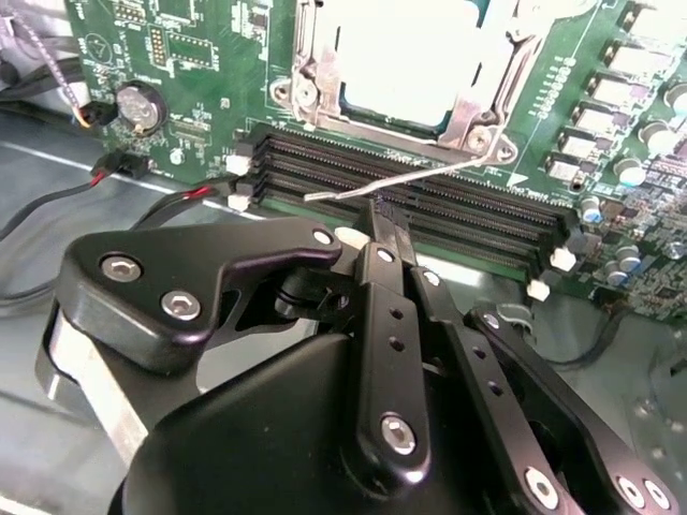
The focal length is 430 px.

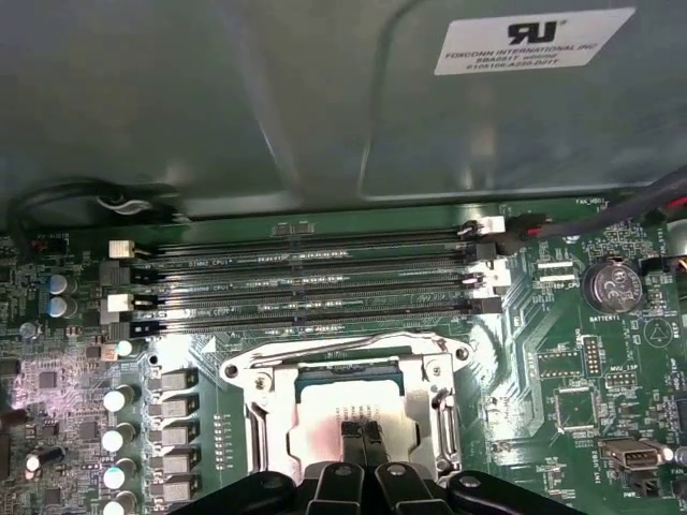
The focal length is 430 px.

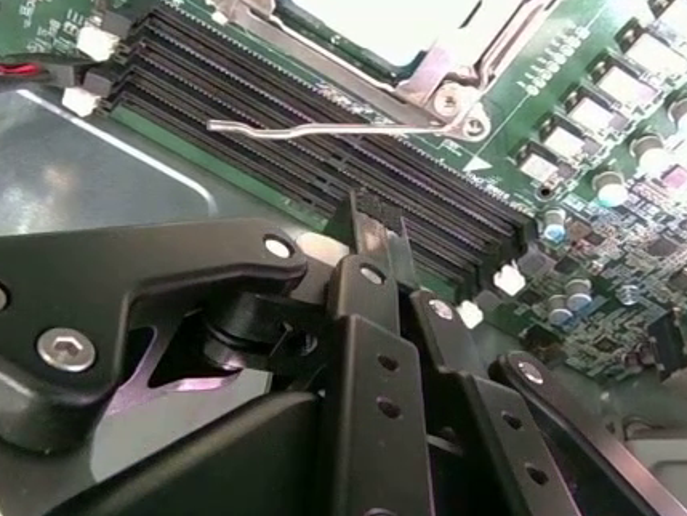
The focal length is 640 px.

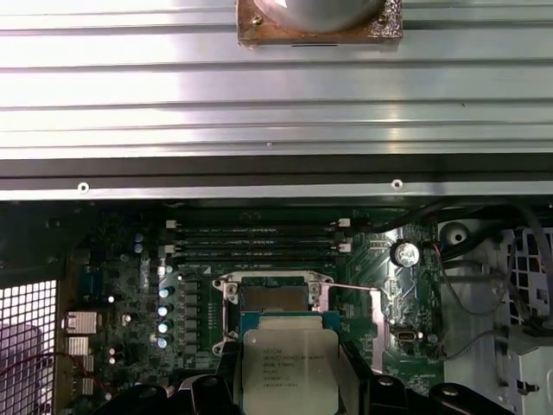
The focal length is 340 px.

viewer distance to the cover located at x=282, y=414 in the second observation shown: 16.3 centimetres
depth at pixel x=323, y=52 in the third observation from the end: 7.5 centimetres
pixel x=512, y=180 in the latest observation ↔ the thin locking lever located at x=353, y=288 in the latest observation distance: 16.8 centimetres
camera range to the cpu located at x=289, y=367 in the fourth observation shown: 14.5 centimetres
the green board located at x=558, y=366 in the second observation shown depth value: 17.4 centimetres
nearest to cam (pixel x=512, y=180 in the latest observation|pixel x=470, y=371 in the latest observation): pixel x=512, y=180 in the latest observation
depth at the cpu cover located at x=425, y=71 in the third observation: 17.4 centimetres
